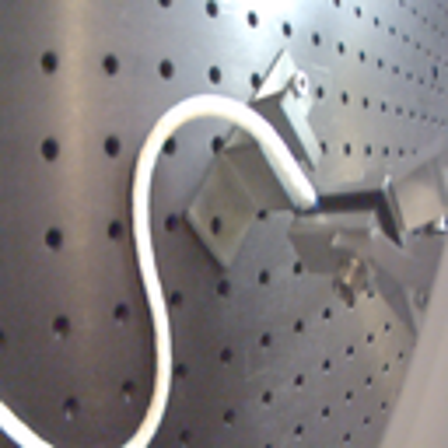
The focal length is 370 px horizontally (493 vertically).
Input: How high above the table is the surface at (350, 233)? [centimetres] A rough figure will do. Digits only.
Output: 7
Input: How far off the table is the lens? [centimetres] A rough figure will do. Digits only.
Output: 14
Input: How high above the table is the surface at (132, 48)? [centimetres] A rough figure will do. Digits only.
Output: 0
